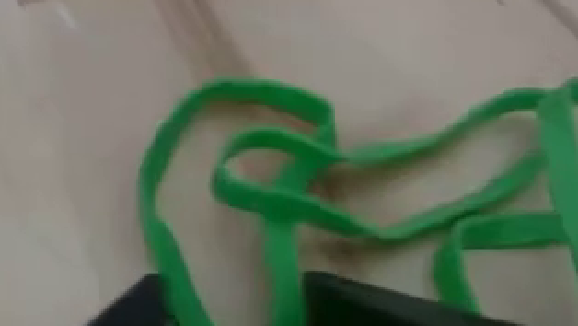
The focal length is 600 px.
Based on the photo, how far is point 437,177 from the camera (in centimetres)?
13.2

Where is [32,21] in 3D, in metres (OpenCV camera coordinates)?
(-0.067, -0.037, 0.147)

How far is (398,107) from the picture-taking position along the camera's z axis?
0.469 ft

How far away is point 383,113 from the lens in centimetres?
14.2

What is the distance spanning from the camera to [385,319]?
84mm

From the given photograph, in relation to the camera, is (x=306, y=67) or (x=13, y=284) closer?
(x=13, y=284)

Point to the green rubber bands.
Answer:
(376, 218)

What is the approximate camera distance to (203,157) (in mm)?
129

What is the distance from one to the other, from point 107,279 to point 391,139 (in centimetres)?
6.8

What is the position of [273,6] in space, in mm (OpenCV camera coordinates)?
(-5, -40, 158)

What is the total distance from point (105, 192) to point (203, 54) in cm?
4.5

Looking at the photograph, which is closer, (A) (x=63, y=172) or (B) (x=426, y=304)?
(B) (x=426, y=304)

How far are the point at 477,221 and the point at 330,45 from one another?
56 mm

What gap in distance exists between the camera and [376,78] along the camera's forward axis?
0.147 metres

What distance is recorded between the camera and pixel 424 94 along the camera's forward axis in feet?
0.479

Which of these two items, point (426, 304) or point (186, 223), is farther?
point (186, 223)

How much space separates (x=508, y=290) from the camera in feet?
0.393
